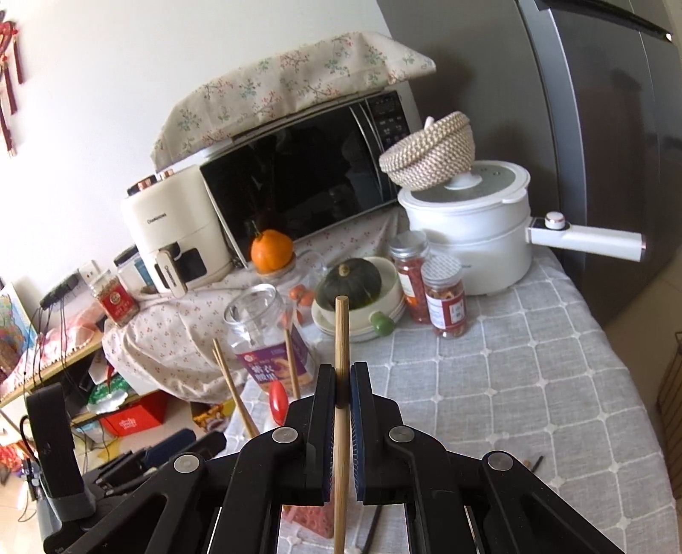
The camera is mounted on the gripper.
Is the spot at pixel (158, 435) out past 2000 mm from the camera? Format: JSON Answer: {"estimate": false}
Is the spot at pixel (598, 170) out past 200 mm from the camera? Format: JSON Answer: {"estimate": true}
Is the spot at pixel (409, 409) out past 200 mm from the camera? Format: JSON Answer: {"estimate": true}
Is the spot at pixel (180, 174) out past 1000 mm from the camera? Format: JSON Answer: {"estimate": false}
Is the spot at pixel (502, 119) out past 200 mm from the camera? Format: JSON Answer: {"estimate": true}
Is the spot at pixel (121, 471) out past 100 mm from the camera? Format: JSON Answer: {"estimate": true}
